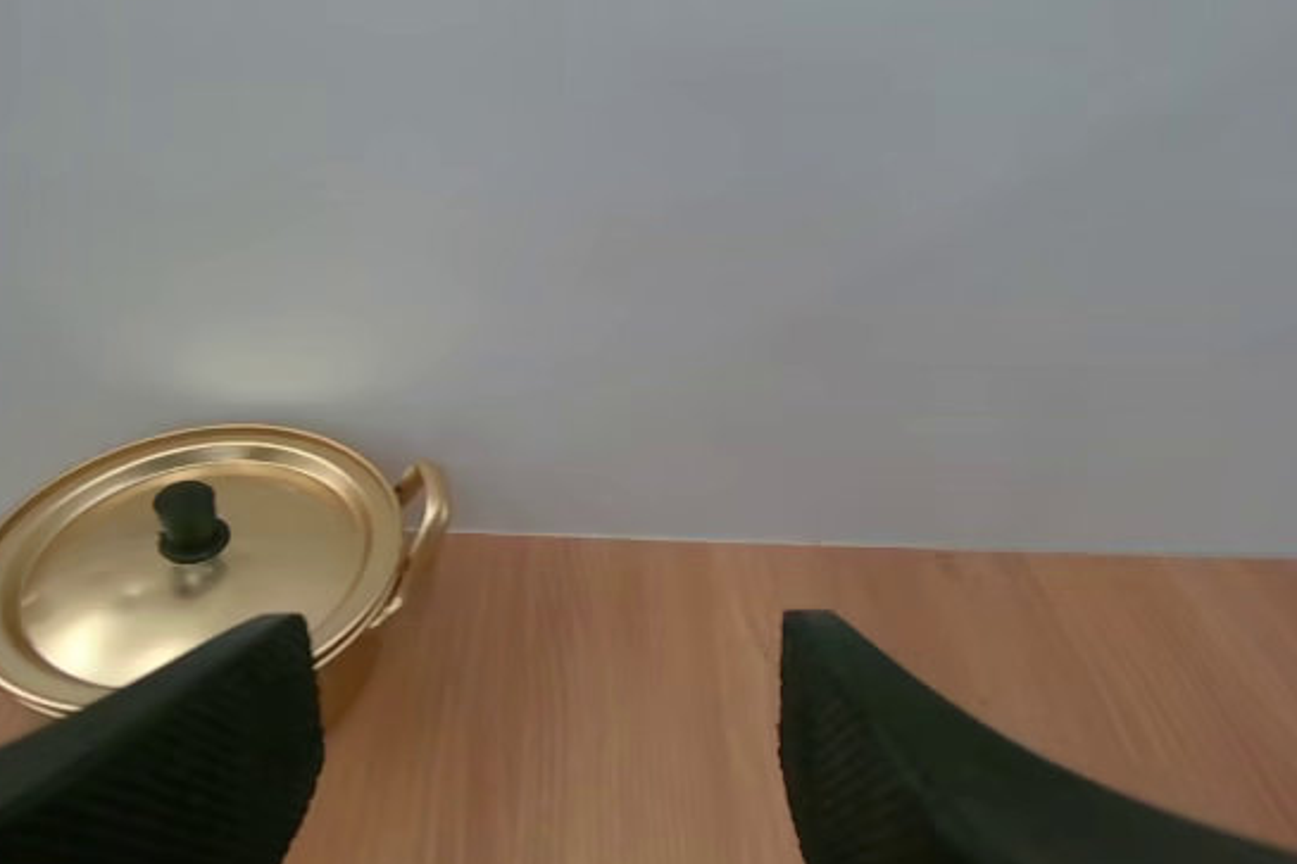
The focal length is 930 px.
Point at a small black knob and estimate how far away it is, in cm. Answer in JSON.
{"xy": [193, 536], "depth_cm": 37.8}
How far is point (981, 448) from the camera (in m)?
0.489
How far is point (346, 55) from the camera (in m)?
0.362
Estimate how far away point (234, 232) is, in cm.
40.6
